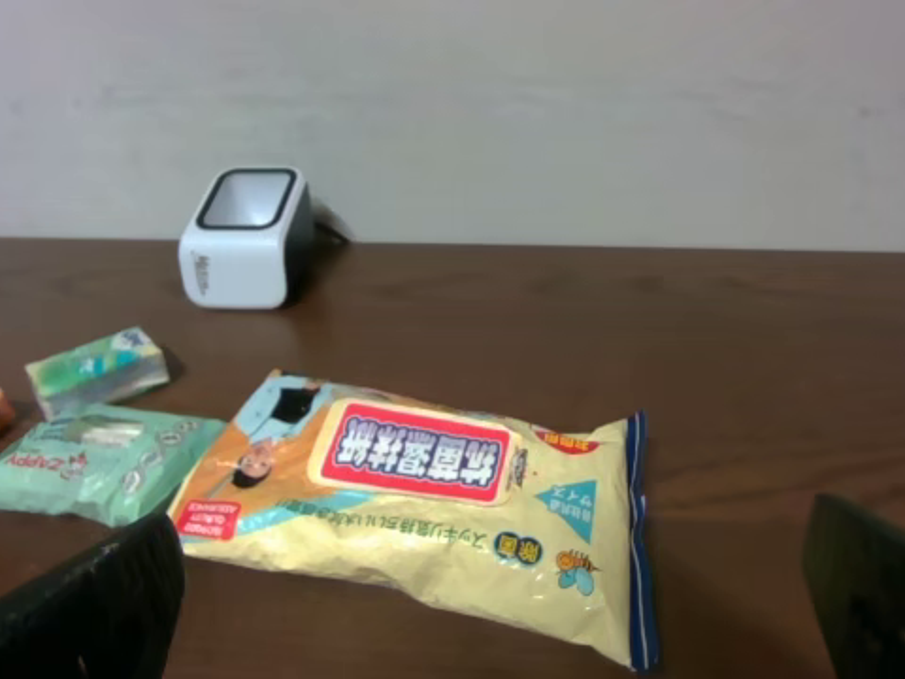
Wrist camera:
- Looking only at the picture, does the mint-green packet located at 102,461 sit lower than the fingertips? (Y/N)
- N
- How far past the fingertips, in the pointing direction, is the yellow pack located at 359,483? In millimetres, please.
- 147 millimetres
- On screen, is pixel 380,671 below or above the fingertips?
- Below
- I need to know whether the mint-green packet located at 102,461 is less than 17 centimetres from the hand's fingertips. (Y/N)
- N
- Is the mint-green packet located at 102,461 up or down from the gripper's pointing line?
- Down
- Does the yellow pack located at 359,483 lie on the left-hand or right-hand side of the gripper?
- Left
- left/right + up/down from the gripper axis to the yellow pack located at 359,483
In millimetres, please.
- Left 53 millimetres, down 100 millimetres
